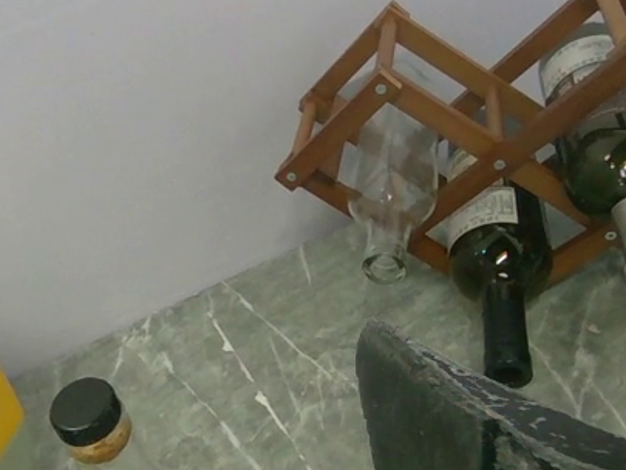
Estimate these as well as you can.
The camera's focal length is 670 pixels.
the surface at <22, 248> depth (cm) = 58.1
shallower of the surface at <243, 345> and the surface at <459, 413> = surface at <459, 413>
d(the surface at <176, 211>, the surface at <547, 323>) (cm) = 34.1
Euclidean distance the surface at <79, 316> to the surface at <22, 248> (cm) = 9.8
